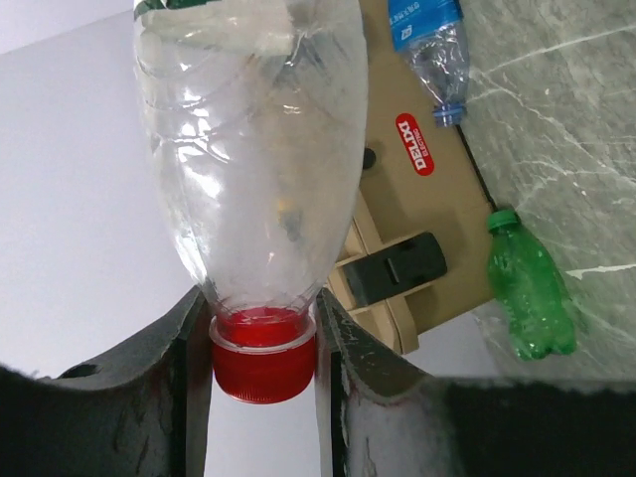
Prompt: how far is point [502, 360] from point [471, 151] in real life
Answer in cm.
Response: Roughly 33.7 cm in a straight line.

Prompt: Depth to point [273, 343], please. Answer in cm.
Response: Maybe 11.7 cm.

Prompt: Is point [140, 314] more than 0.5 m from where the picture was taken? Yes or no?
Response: Yes

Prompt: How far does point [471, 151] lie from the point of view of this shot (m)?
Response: That's 0.529 m.

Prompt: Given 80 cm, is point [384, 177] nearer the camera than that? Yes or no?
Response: Yes

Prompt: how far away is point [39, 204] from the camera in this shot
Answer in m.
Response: Point [39, 204] sits about 0.670 m away.

